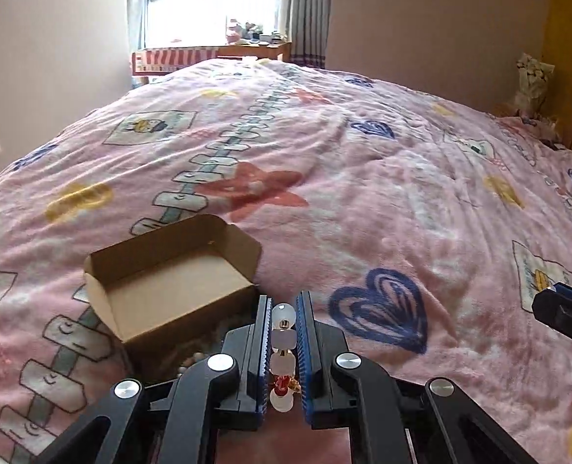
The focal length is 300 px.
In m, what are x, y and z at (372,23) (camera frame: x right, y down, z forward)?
(0.551, -1.311, 1.512)

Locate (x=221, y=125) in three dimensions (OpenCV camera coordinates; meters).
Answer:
(-0.149, -0.247, 0.654)

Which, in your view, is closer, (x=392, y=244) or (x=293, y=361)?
(x=293, y=361)

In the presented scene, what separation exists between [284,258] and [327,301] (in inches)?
2.93

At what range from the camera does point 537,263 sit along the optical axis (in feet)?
1.35

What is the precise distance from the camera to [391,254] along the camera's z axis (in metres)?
0.39

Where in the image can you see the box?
(175, 274)

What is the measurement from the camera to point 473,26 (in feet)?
4.28

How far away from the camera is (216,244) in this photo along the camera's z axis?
0.35 m

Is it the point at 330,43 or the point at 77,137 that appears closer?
the point at 77,137

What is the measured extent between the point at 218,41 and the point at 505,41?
2.06 metres

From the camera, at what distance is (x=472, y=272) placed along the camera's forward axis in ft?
1.22

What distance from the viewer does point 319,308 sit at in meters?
0.32

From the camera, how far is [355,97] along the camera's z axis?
38.34 inches

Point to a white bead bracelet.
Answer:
[284, 340]

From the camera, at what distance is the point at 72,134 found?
577 millimetres

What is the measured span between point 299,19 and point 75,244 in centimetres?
243.4

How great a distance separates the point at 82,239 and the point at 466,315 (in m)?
0.52

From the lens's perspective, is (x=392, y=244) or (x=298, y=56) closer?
(x=392, y=244)
